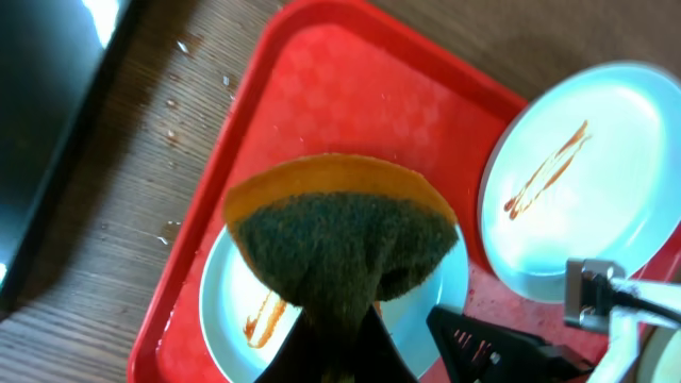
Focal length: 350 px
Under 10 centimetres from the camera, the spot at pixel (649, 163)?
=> no
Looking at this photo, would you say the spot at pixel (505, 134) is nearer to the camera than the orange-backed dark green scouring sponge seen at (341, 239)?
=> no
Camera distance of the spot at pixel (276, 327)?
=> 24.0 centimetres
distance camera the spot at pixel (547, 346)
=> 20.5 centimetres
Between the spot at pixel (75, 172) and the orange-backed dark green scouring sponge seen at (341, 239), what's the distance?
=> 20.1 centimetres
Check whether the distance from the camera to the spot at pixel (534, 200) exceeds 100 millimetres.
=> yes
